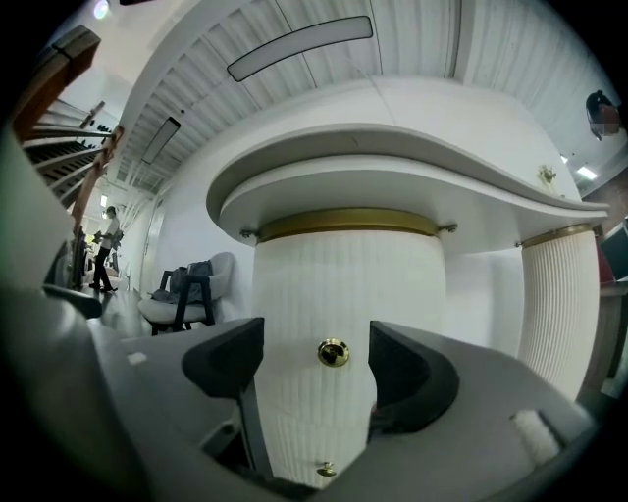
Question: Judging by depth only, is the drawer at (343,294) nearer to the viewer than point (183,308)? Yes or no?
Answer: Yes.

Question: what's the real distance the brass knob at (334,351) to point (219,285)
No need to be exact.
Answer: 72cm.

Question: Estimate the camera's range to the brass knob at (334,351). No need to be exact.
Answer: 12cm.

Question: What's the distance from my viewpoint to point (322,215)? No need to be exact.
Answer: 15cm.

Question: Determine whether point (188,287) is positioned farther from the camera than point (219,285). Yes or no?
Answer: No.

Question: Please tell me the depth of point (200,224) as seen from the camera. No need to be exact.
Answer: 108cm.

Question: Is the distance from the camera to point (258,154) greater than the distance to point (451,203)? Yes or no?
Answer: No.

